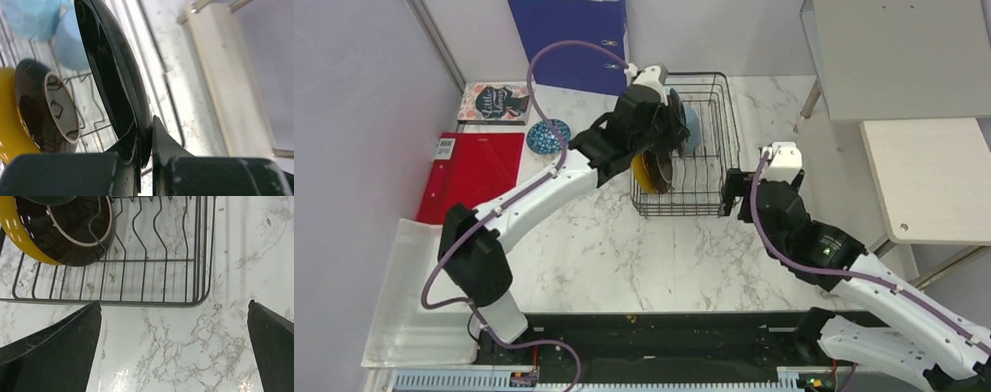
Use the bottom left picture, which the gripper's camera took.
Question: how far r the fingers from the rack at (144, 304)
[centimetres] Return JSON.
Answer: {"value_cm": 23.7}

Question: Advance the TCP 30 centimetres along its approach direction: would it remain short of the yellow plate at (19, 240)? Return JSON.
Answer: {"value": false}

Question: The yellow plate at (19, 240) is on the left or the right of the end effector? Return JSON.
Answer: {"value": "left"}

